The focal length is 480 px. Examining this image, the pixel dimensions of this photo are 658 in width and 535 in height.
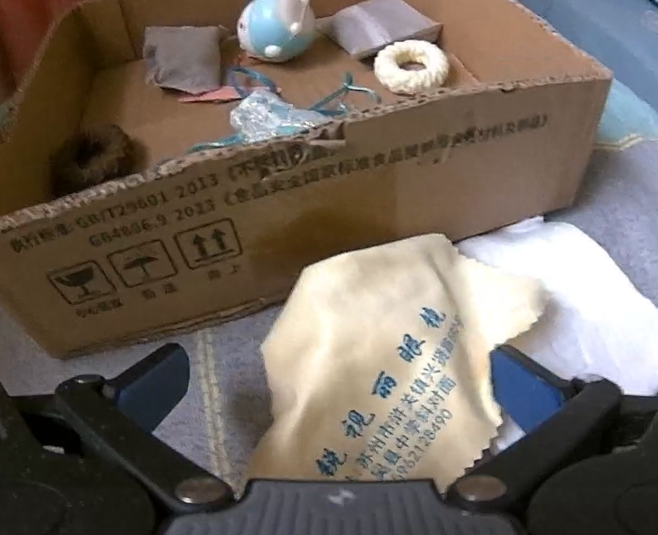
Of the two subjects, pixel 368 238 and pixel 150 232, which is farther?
pixel 368 238

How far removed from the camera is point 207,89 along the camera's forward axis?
0.271 m

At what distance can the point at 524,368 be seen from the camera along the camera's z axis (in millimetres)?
117

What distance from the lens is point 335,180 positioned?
15.4 centimetres

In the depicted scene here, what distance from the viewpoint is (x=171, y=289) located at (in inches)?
6.67

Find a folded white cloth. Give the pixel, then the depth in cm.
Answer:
(590, 312), 17.2 cm

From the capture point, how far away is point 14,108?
0.600 ft

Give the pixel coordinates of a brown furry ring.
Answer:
[90, 158]

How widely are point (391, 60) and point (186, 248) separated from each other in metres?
0.169

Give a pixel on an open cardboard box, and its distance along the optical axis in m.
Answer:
(346, 216), 0.168 m

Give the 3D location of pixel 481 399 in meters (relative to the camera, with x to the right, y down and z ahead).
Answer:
(0.049, 0.043, 0.146)

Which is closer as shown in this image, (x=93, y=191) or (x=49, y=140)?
(x=93, y=191)

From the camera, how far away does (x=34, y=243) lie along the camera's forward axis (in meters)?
0.132

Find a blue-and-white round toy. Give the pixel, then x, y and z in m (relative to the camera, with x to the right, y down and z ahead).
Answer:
(276, 26), at (-0.032, -0.143, 0.259)

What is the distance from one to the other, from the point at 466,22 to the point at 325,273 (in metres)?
0.193

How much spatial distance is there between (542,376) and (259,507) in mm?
80

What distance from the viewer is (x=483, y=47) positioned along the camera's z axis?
242 mm

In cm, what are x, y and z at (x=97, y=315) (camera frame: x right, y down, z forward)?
(-8.9, 1.9, 16.7)

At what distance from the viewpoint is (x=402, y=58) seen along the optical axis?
0.263 metres

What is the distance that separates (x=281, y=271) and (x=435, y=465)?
90 millimetres

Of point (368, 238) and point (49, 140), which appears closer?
point (368, 238)

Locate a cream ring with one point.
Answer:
[411, 66]
